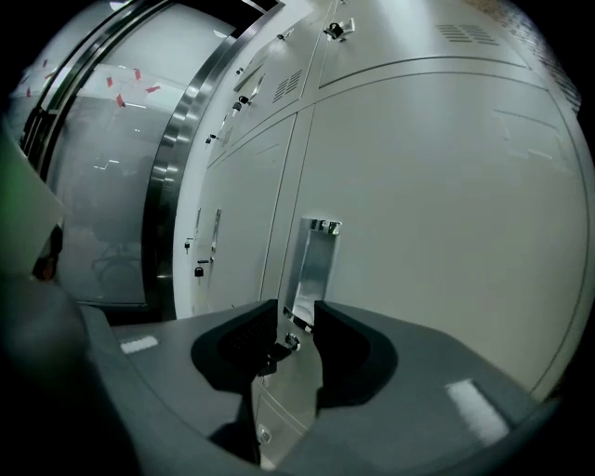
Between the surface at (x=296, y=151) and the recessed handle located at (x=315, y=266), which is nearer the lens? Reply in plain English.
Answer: In the depth comparison of the recessed handle located at (x=315, y=266) and the surface at (x=296, y=151), the closer one is the recessed handle located at (x=315, y=266).
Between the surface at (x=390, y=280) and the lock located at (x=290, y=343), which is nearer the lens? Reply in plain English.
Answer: In the depth comparison of the lock located at (x=290, y=343) and the surface at (x=390, y=280), the closer one is the surface at (x=390, y=280).
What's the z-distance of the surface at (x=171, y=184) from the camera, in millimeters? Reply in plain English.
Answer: Seen from the camera, the surface at (x=171, y=184) lies at a depth of 463 mm.
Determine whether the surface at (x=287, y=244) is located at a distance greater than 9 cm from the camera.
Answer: Yes
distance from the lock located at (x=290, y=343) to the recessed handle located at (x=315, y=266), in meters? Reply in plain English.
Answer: Going straight from the lock located at (x=290, y=343) to the recessed handle located at (x=315, y=266) covers 0.089 m.
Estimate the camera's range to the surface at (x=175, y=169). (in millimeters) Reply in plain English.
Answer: Seen from the camera, the surface at (x=175, y=169) lies at a depth of 459 mm.
